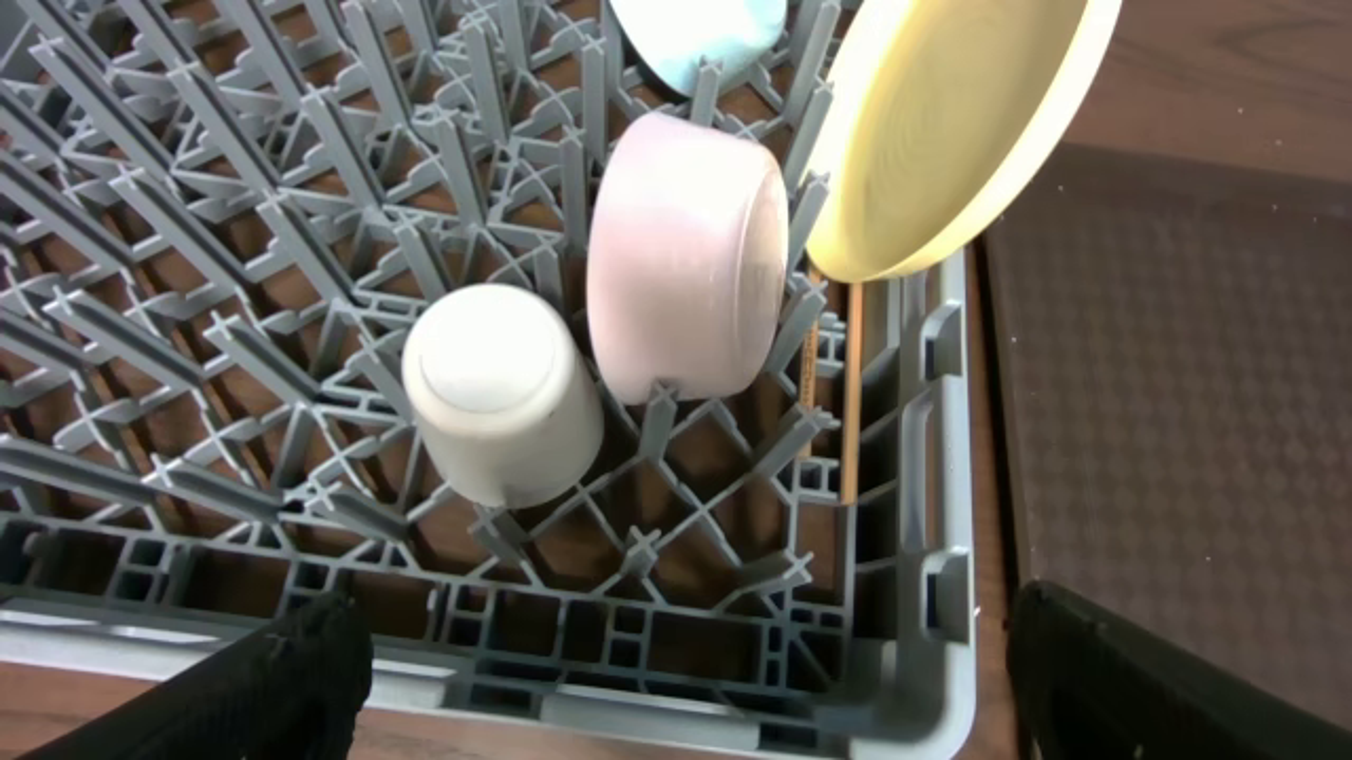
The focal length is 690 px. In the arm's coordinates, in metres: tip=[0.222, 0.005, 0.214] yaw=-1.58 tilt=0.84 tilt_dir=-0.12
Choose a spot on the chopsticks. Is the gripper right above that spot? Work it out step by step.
Chopsticks: at (850, 402)
Going straight down, the gripper lands at: (614, 642)
Offset right in the picture: about 0.110 m
Offset up in the picture: about 0.111 m
Picture right, in the arm's axes = (cos(yaw), sin(yaw)) = (cos(-1.58), sin(-1.58)) = (-0.009, -1.000)
Picture up, in the arm's axes = (-sin(yaw), cos(yaw)) = (1.000, -0.009)
Move = offset right * picture right + offset up * picture up = 0.110 * (-0.009, -1.000) + 0.111 * (1.000, -0.009) = (0.110, -0.111) m
New position = tip + move = (0.222, 0.005) + (0.110, -0.111) = (0.332, -0.106) m
Distance to move = sqrt(0.110^2 + (-0.111)^2) = 0.156 m
Lined up (within 0.02 m)? 0.156 >= 0.02, so no
